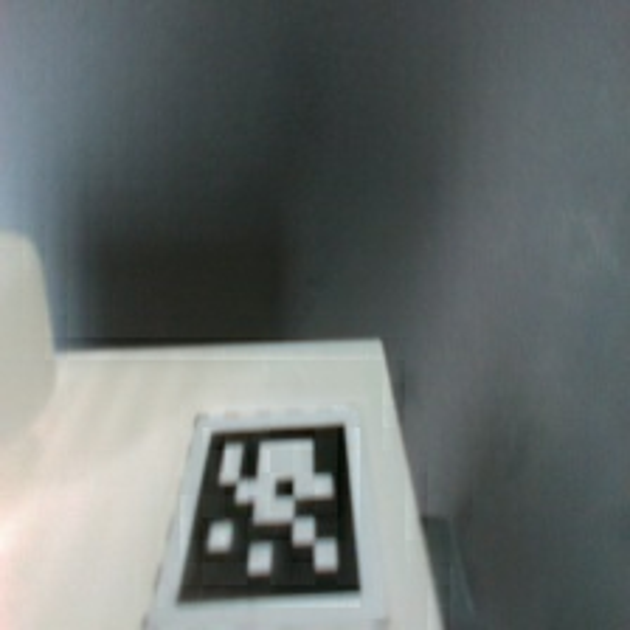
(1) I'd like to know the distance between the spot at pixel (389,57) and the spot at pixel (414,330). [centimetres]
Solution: 4.2 cm
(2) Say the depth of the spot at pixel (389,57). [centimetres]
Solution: 11.0 cm
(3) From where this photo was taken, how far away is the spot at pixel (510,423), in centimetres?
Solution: 13.1 cm
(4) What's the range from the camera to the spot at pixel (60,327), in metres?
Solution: 0.118 m
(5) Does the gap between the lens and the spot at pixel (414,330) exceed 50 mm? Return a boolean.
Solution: true
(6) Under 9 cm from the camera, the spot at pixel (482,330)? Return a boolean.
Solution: false
